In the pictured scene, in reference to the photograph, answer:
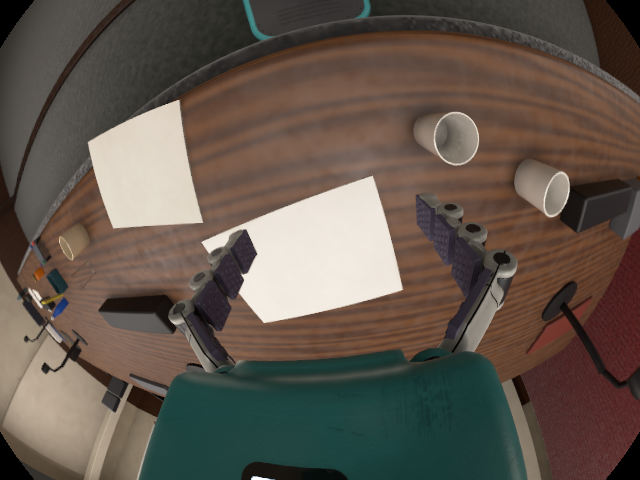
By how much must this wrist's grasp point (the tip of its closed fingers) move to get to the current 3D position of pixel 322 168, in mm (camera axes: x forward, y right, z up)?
(197, -3, 104)

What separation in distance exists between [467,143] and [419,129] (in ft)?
0.238

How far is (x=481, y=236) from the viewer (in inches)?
3.24

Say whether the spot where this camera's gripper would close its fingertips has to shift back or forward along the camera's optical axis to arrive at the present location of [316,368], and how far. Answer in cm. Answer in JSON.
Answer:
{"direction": "back", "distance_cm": 10.3}

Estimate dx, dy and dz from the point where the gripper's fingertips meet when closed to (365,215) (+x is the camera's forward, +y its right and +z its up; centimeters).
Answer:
(23.3, 7.1, 3.3)

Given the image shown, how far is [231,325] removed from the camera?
0.582m

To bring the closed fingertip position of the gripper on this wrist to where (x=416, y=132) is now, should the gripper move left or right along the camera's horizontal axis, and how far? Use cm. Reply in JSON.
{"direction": "right", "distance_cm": 13.7}

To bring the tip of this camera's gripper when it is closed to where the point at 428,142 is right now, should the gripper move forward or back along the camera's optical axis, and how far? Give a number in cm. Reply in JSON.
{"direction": "forward", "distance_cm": 10.3}

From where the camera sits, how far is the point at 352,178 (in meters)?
0.353

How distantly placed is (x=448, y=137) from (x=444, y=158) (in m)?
0.070

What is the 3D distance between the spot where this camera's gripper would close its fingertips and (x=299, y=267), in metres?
0.310

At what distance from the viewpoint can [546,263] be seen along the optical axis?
42.9 cm

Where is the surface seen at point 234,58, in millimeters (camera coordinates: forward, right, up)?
(307, -162, 344)

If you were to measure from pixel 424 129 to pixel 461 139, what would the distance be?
6.4cm

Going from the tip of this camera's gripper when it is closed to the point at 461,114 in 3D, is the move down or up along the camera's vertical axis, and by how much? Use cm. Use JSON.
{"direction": "up", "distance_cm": 14.5}

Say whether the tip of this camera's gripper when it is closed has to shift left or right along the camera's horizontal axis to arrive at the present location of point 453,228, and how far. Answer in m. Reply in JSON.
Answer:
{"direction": "right", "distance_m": 0.056}

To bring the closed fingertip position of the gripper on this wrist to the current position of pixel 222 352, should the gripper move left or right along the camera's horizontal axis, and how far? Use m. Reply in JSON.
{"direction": "left", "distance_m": 0.045}

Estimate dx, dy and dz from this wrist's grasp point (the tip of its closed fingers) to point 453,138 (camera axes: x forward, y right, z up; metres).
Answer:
(0.128, 0.197, 0.145)

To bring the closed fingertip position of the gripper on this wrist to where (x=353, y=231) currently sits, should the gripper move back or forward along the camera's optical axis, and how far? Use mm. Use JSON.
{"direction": "forward", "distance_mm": 251}

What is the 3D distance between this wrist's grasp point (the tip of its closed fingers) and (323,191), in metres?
0.229
